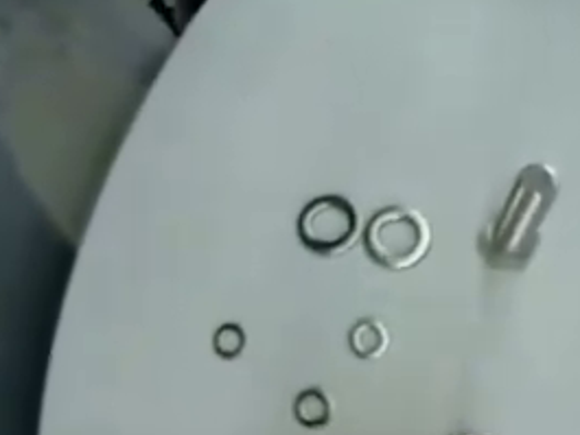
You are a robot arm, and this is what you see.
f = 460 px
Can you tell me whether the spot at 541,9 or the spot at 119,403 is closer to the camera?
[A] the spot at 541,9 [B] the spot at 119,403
B
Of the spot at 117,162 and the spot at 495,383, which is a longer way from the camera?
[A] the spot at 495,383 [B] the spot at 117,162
B
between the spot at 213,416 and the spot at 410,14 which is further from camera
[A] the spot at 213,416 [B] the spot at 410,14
B
